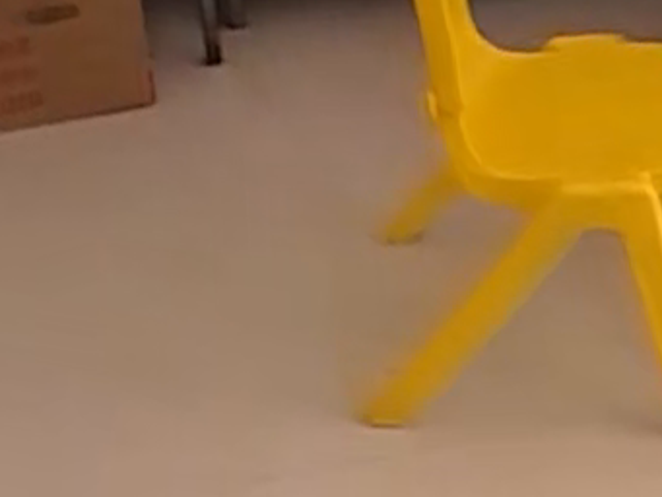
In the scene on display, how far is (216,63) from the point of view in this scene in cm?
215.9

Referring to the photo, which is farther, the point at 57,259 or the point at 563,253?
the point at 57,259

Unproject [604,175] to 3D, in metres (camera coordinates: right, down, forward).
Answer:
(0.278, -0.075, 1.298)

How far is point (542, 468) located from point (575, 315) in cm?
17.6

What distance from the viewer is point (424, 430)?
1.468m

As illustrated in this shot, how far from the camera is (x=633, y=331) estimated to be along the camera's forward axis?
1.377 metres

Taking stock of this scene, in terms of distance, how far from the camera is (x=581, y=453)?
1405mm

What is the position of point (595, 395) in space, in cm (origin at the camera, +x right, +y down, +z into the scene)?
(29.0, 16.1, 140.7)

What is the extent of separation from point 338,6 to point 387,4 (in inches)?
3.40

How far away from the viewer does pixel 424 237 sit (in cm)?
173.0

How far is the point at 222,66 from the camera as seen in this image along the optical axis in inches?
85.07

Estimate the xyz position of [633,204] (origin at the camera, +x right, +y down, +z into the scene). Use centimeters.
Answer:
(30.6, -4.5, 129.3)

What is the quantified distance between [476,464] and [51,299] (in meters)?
0.716

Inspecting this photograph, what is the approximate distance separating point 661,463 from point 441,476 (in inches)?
9.49

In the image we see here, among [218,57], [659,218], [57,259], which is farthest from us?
[218,57]

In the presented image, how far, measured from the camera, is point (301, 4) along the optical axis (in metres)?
2.216

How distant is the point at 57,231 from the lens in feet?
6.114

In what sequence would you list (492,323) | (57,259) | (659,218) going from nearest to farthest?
(659,218) < (492,323) < (57,259)

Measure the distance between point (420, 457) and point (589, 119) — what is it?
1.421 ft

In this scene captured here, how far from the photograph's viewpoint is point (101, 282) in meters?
1.868

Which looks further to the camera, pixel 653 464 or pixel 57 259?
pixel 57 259

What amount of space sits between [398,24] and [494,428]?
3.220 ft
